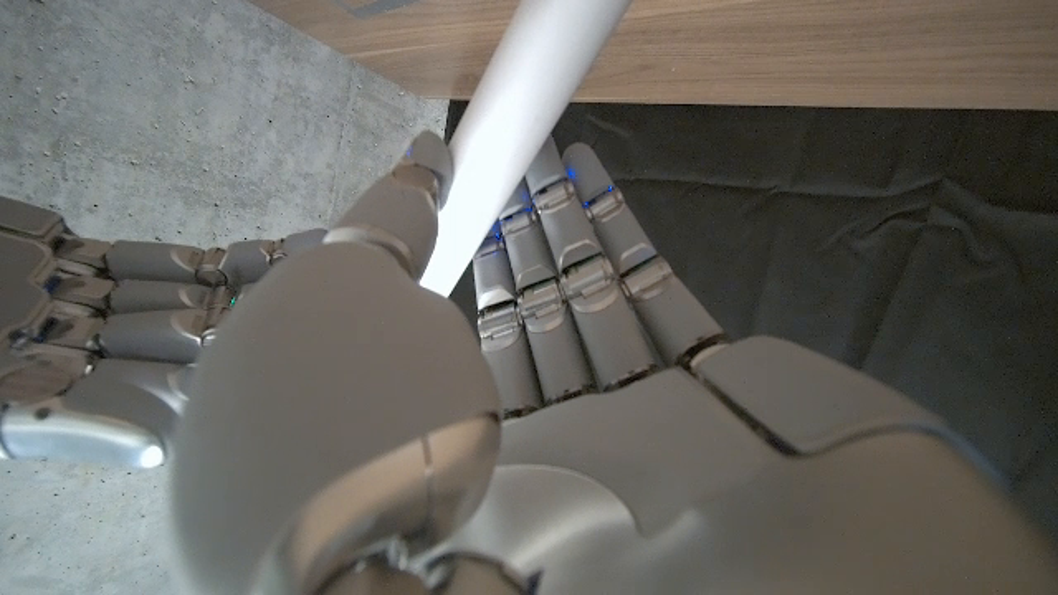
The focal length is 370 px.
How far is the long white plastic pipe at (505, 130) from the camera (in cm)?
10.5
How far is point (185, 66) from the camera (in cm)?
56.0
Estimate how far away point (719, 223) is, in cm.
43.5
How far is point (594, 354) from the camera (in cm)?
10.1
